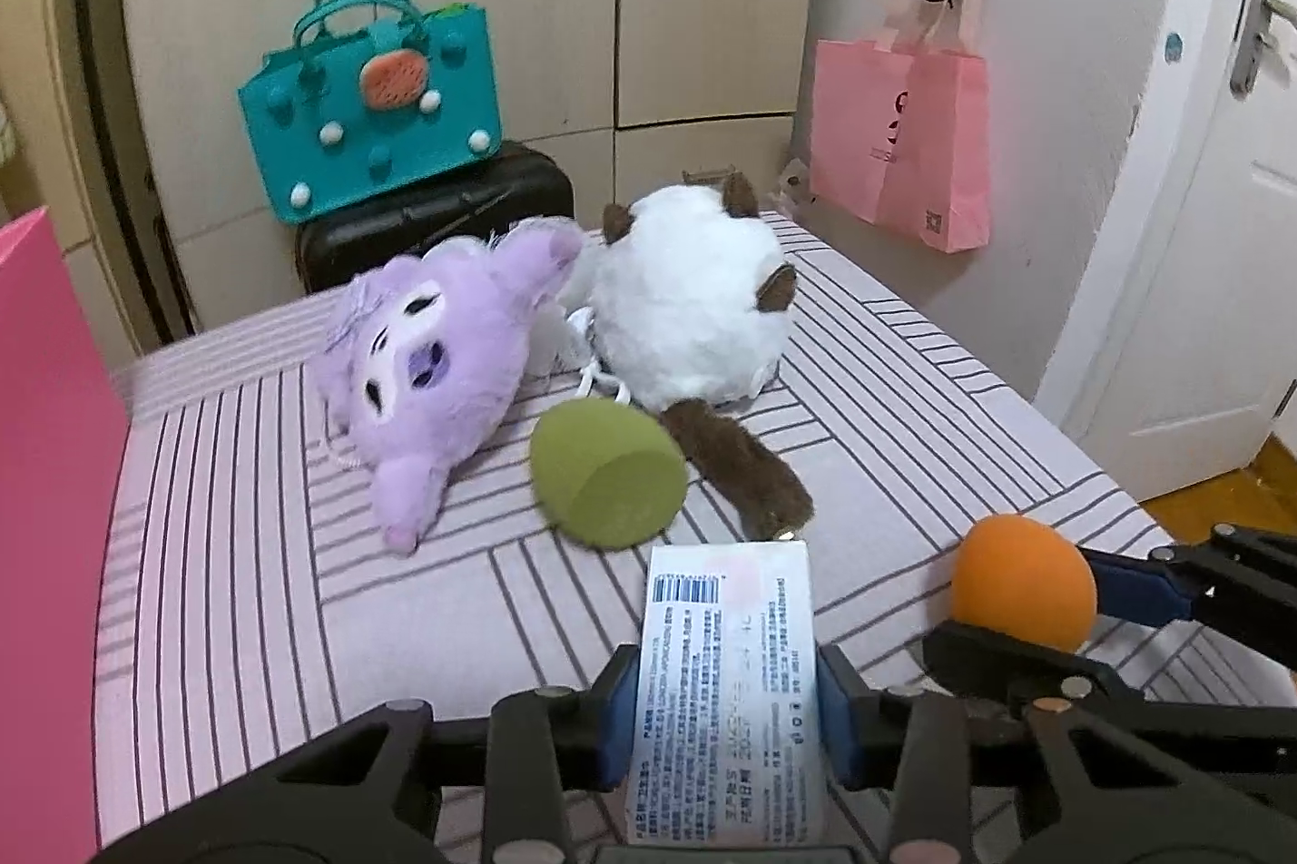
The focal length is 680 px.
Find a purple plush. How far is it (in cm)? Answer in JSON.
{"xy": [420, 368], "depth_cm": 19.2}
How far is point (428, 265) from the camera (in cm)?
20.9
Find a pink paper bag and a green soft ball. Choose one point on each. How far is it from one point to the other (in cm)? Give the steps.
Pink paper bag: at (899, 105), depth ≈ 77.6 cm
Green soft ball: at (606, 470), depth ≈ 17.6 cm
Difference across the image ≈ 59.1 cm
Depth difference = 77.6 − 17.6 = 60.0 cm
Straight-line distance = √(difference across the image² + depth difference²) = √(59.1² + 60.0²) = 84.2 cm
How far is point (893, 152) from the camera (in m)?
0.810
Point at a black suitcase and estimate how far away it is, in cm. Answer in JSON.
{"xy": [480, 200], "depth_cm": 71.7}
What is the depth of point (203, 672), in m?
0.152
